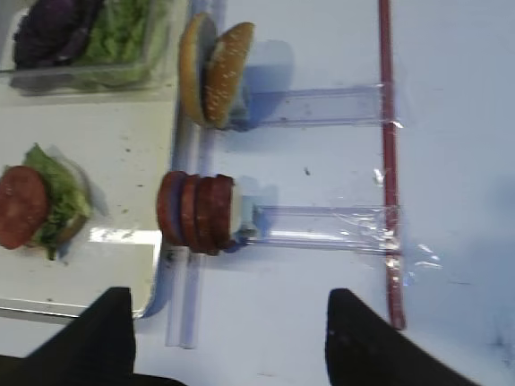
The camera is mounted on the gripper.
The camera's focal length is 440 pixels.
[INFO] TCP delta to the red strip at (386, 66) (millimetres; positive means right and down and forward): 144, -40, 317
